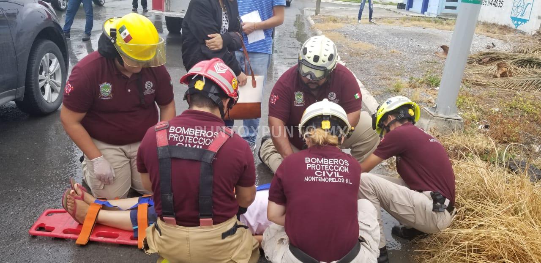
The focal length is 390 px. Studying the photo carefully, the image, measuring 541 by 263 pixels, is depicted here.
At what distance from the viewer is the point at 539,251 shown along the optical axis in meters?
2.44

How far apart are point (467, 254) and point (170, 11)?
9.33 meters

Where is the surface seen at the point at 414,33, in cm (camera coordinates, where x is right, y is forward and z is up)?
(522, 1418, 355)

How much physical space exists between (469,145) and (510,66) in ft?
15.9

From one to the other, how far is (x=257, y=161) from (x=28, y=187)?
2214 millimetres

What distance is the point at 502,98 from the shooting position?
6562 mm

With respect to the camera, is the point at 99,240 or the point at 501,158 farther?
the point at 501,158

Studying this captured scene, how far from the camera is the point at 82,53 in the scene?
26.5 feet

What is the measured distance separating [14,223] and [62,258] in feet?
2.12

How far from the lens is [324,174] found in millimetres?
2230

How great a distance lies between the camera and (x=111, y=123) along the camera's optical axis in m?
3.27

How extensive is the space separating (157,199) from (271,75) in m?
5.71

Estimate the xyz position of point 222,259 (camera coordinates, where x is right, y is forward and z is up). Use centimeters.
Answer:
(-29, 235, -77)

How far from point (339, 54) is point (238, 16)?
6621 mm

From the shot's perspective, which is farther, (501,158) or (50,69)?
(50,69)

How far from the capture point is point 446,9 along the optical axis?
2372 cm

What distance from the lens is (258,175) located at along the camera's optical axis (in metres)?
4.10

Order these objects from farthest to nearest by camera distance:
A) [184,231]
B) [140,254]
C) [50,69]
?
[50,69] > [140,254] > [184,231]

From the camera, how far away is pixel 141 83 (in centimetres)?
323

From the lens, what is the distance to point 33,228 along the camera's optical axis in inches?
114

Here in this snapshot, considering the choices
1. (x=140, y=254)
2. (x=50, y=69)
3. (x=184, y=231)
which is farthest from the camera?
(x=50, y=69)

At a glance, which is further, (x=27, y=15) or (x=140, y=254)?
(x=27, y=15)

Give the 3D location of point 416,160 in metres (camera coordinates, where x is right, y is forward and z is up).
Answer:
(1.09, 2.92, -0.22)
